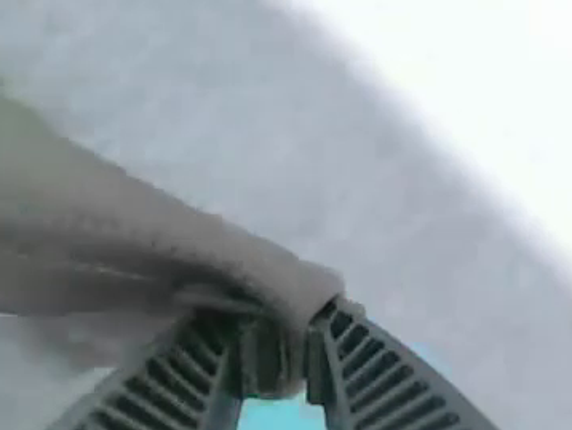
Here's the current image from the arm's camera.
### At what distance from the camera does the surface at 282,85 appear? (in meters)
I'd say 0.507 metres.

### Give me the depth of the surface at 542,146. (in meters)
I'd say 0.565 metres.

### The surface at 429,103 closer than the surface at 238,90? Write 1 for yes and 0 for no.
0

### Determine whether the surface at 232,344 is positioned farther from the camera than the surface at 545,191. Write 1 for yes and 0 for no.
0

### depth from camera for the surface at 296,127
(in meters)
Maybe 0.505 metres.

### how far away is the surface at 429,103 from the surface at 296,127
(in meters)
They're about 0.136 metres apart.

